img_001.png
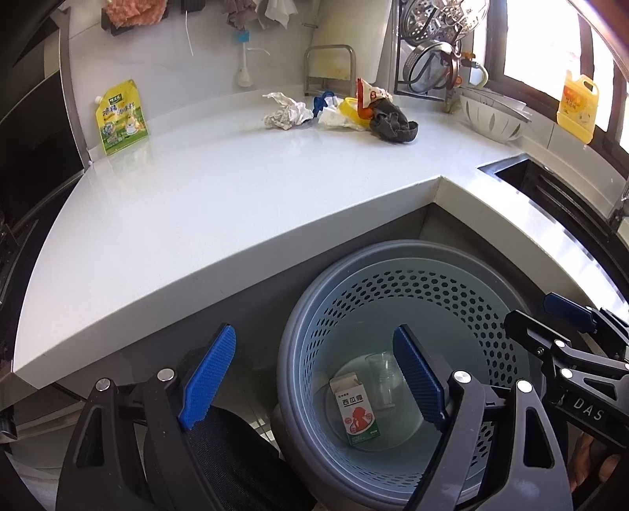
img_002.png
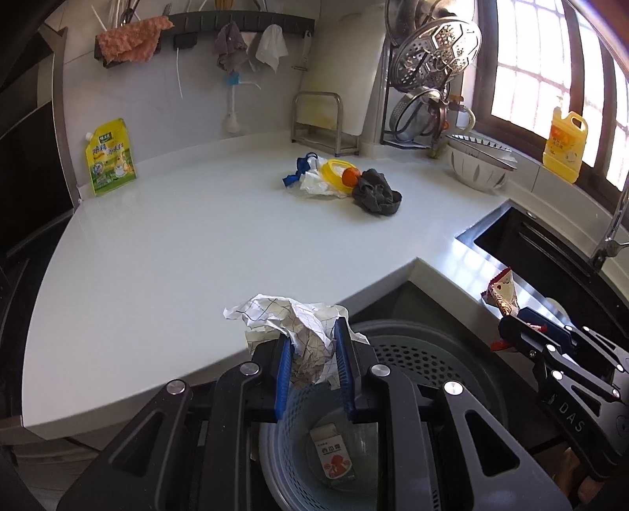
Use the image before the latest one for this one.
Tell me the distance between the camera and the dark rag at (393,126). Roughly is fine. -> Close to 11 inches.
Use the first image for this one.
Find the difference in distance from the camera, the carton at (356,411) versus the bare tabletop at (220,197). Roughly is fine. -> I'd say 5 inches.
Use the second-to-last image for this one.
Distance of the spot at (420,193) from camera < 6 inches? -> no
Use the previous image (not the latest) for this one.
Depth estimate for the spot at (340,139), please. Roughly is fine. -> Its depth is about 12 inches.
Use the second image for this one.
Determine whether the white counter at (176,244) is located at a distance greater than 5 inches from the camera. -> yes
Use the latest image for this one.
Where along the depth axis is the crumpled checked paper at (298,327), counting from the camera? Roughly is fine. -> The crumpled checked paper at (298,327) sits about 4 inches away.
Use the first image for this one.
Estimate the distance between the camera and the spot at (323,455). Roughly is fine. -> I'd estimate 5 inches.
